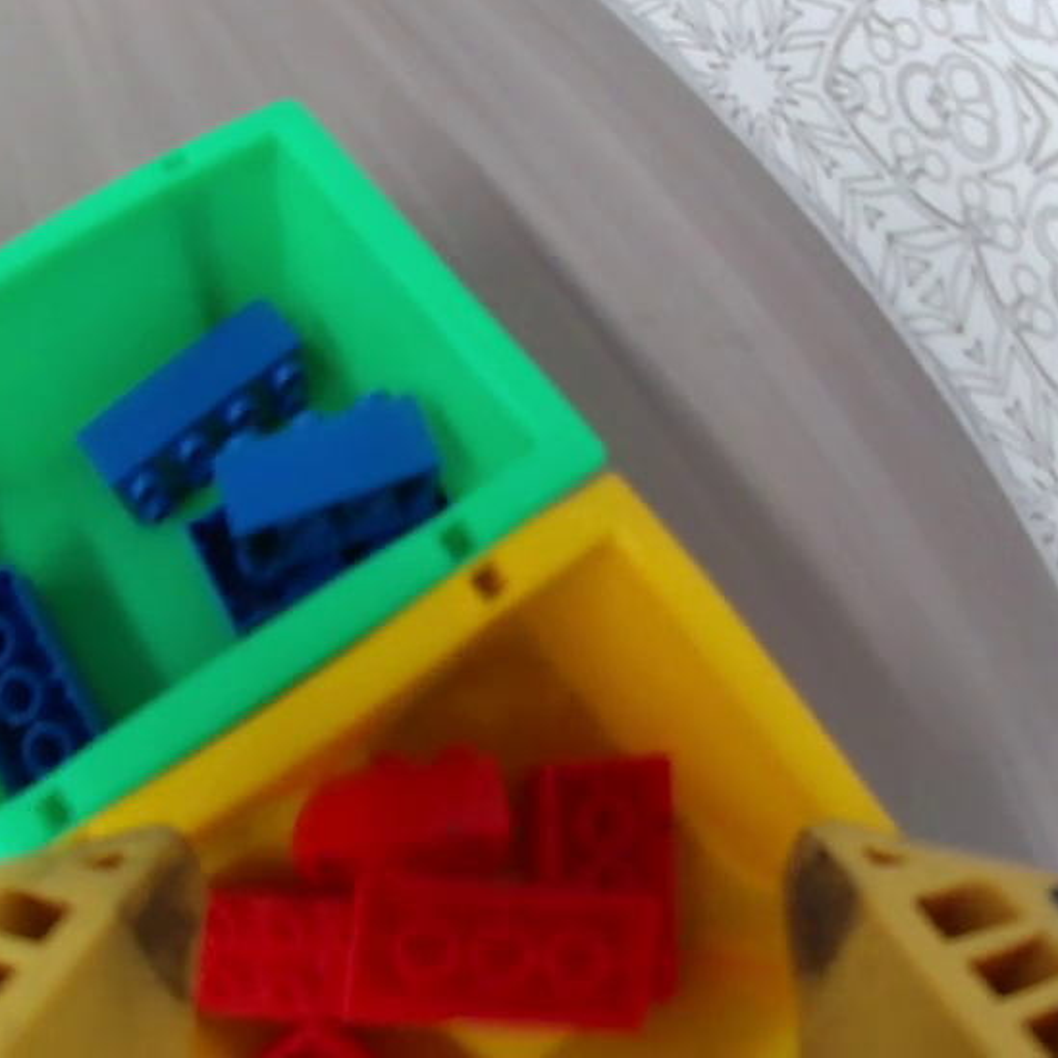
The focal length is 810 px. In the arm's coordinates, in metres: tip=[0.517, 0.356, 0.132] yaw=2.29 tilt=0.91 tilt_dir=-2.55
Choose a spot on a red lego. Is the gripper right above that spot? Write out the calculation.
Red lego: at (484, 951)
Where the gripper would land: (454, 856)
Offset right in the image ≈ 0.006 m
Offset up in the image ≈ -0.022 m
Image right, in the arm's axes = (cos(yaw), sin(yaw)) = (cos(2.29), sin(2.29)) = (-0.659, 0.752)
Image up, in the arm's axes = (-sin(yaw), cos(yaw)) = (-0.752, -0.659)
Move = offset right × image right + offset up × image up = 0.006 × (-0.659, 0.752) + (-0.022) × (-0.752, -0.659) = (0.013, 0.019) m
Goal = tip + move = (0.517, 0.356) + (0.013, 0.019) = (0.530, 0.375) m
Length of the move = √(0.013² + 0.019²) = 0.023 m
Lined up (within 0.02 m)? 0.023 ≥ 0.02, so no
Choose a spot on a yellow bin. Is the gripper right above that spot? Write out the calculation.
Yellow bin: at (586, 640)
Where the gripper would land: (454, 856)
Offset right in the image ≈ 0.031 m
Offset up in the image ≈ 0.050 m
Image right, in the arm's axes = (cos(yaw), sin(yaw)) = (cos(2.29), sin(2.29)) = (-0.659, 0.752)
Image up, in the arm's axes = (-sin(yaw), cos(yaw)) = (-0.752, -0.659)
Move = offset right × image right + offset up × image up = 0.031 × (-0.659, 0.752) + 0.050 × (-0.752, -0.659) = (-0.058, -0.010) m
Goal = tip + move = (0.517, 0.356) + (-0.058, -0.010) = (0.459, 0.346) m
Length of the move = √((-0.058)² + (-0.010)²) = 0.059 m
Lined up (within 0.02 m)? 0.059 ≥ 0.02, so no
